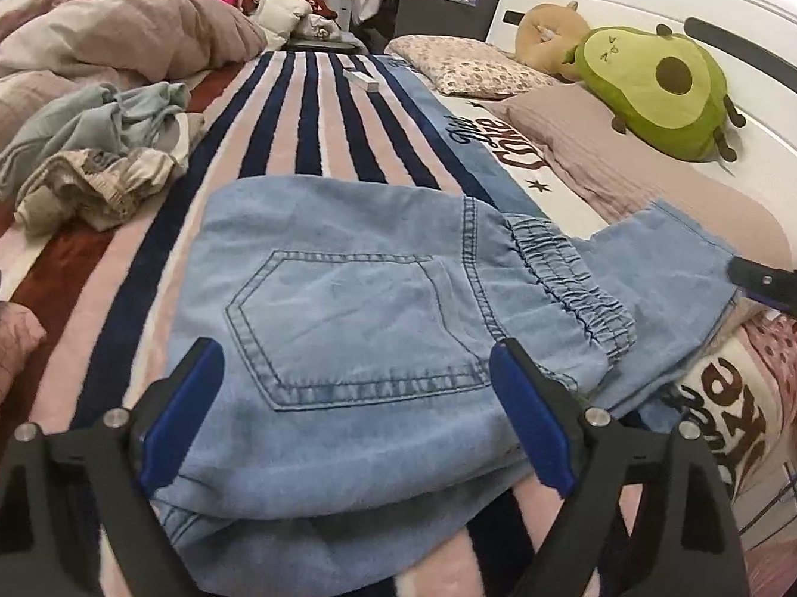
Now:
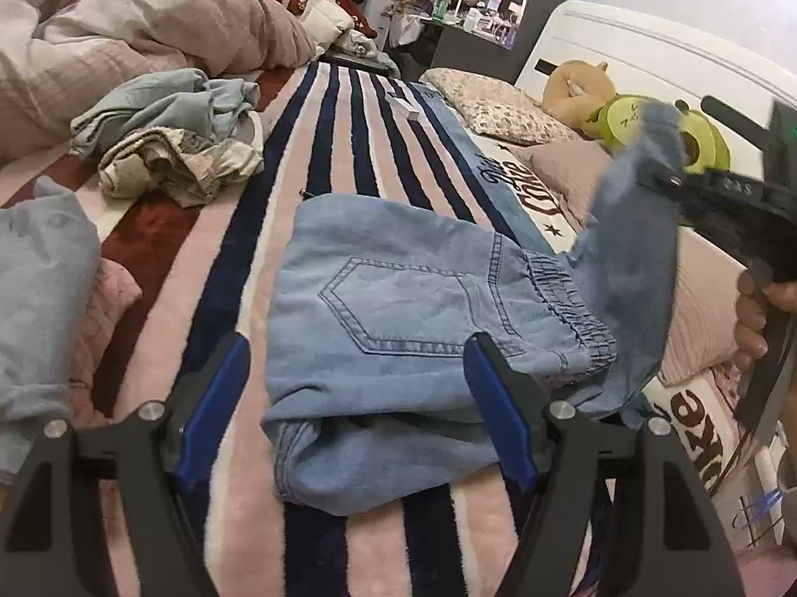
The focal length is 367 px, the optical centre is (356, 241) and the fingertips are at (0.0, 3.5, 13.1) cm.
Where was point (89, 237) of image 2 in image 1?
out of view
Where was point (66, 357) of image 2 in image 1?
out of view
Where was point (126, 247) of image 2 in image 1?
[38, 286]
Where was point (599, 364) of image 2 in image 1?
[617, 359]
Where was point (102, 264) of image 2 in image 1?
[2, 310]
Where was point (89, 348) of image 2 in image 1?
out of view
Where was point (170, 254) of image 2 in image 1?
[78, 286]
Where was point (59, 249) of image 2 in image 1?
out of view
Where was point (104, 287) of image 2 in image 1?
out of view
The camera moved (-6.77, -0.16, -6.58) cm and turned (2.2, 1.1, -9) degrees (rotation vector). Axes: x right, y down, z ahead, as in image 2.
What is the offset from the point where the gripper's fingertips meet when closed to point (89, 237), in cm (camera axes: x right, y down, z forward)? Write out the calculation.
Same point in image 1: out of view, so can't triangulate
Depth ~ 16.2 cm
Right of the camera ~ -14.7 cm
Down from the camera ~ -0.2 cm
Offset = (right, down, depth) - fingertips = (-14.7, -0.2, 16.2) - (0.0, 3.5, 13.1) = (-14.7, -3.7, 3.1) cm
Between the fingers? no
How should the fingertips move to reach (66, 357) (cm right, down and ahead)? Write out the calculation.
Same point in image 1: out of view, so can't triangulate
Depth ~ 11.6 cm
Right of the camera ~ -12.6 cm
Down from the camera ~ 5.1 cm
Offset = (right, down, depth) - fingertips = (-12.6, 5.1, 11.6) - (0.0, 3.5, 13.1) = (-12.6, 1.6, -1.5) cm
Between the fingers? no
